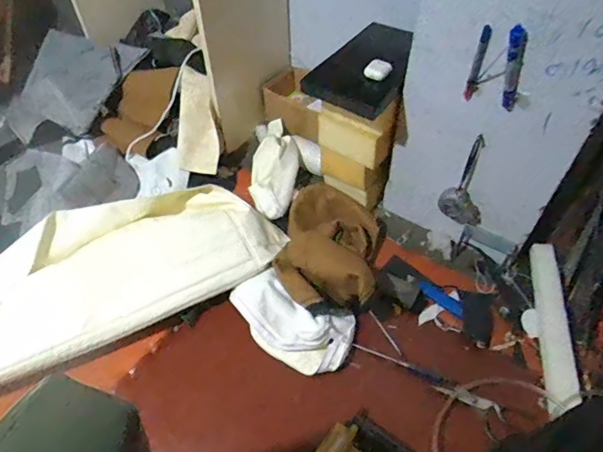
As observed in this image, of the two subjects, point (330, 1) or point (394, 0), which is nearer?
point (394, 0)

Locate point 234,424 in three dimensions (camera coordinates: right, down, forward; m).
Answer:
(-0.120, 0.353, 0.814)

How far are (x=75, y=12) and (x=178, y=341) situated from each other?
0.978 meters

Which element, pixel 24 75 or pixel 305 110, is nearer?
pixel 305 110

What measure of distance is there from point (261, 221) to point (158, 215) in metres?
0.236

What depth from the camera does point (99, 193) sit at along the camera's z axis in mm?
1094

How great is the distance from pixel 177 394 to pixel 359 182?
0.590 meters

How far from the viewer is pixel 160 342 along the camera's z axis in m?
0.888

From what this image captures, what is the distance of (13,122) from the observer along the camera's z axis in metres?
1.310

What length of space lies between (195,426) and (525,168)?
81.4 cm

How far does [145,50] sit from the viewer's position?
4.117 ft

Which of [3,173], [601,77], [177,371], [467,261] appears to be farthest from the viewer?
[3,173]

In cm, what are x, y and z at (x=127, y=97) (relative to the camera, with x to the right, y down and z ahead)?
(-47.5, -35.0, 125.0)

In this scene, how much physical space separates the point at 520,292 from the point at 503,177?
9.66 inches

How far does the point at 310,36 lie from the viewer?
122.7 centimetres

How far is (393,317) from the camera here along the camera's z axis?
0.953m

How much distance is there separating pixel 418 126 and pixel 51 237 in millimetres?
797

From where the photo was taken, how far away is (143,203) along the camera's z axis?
1025 mm

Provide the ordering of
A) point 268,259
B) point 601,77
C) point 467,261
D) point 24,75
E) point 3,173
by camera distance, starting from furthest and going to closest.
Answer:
point 24,75
point 3,173
point 467,261
point 268,259
point 601,77

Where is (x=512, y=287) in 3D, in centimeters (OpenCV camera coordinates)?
(45.6, 13.2, 98.8)

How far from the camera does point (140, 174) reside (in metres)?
1.197

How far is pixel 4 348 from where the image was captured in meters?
0.812

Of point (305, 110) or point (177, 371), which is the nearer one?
point (177, 371)
